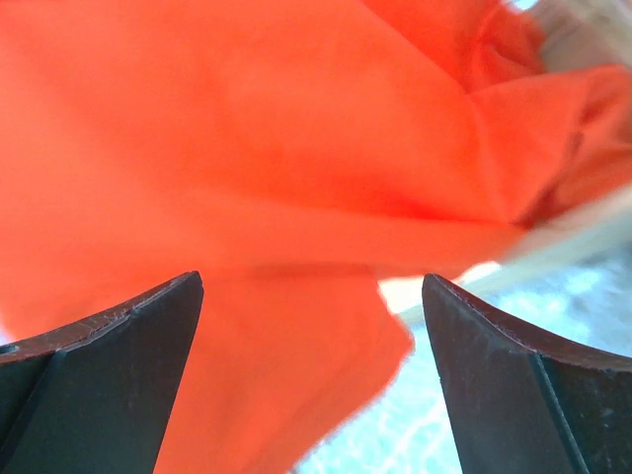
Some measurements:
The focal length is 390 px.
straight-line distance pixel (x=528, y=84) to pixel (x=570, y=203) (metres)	0.101
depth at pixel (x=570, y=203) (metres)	0.291
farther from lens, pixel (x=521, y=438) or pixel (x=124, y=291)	pixel (x=124, y=291)
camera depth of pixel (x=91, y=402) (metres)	0.081
